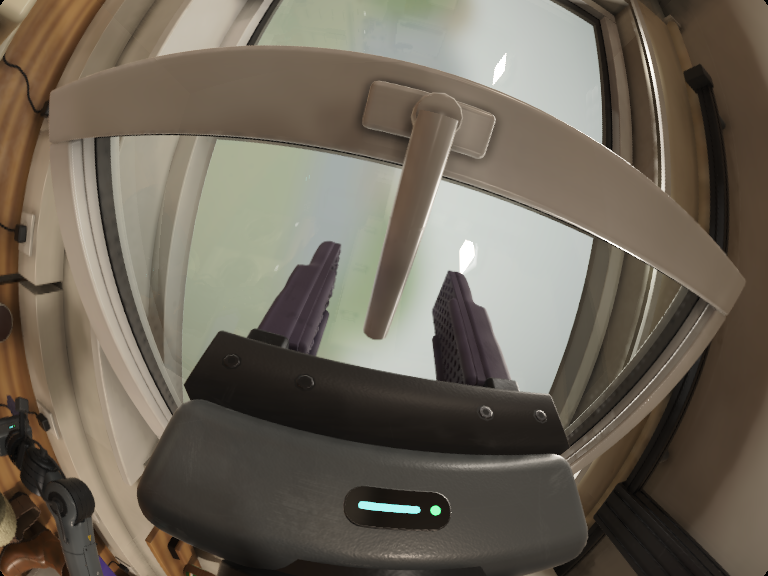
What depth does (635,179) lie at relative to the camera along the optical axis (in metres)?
0.139

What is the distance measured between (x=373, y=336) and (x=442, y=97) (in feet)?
0.413

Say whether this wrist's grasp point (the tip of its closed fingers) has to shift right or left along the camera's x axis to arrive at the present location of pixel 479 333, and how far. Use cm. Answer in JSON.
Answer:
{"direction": "right", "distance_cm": 3.4}

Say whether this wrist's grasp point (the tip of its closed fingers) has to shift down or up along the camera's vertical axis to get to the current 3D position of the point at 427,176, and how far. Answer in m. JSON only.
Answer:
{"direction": "up", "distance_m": 0.040}

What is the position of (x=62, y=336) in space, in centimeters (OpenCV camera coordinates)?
(-73.8, 11.1, 35.1)

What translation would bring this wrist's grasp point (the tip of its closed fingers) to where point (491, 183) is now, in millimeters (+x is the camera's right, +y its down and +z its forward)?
(61, -58, 3)

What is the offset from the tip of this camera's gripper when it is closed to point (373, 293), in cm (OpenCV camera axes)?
(-0.8, 0.8, -0.5)

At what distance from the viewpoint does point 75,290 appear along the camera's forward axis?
35.4cm

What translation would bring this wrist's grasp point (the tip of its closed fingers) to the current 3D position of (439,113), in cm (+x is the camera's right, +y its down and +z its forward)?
(2.0, -6.6, -5.3)

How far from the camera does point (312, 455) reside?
0.146 ft

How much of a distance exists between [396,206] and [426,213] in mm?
13

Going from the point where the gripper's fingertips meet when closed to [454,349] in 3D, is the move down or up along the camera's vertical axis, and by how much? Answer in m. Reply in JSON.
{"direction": "down", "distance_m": 0.029}

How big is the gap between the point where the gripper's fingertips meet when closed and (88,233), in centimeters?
34.6

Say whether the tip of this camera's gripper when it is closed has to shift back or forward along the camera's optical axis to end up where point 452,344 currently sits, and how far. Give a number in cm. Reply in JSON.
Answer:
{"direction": "back", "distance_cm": 3.7}

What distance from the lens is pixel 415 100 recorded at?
126mm

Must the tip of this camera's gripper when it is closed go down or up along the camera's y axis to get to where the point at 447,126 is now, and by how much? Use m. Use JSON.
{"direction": "up", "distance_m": 0.059}

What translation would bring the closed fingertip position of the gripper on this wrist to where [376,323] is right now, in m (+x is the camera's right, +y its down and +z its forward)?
(-0.007, 0.024, 0.002)

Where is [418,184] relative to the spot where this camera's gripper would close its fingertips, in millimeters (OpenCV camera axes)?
(11, -37, -42)

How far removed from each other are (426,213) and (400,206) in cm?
1.2

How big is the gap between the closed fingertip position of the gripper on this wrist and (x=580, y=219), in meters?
0.139
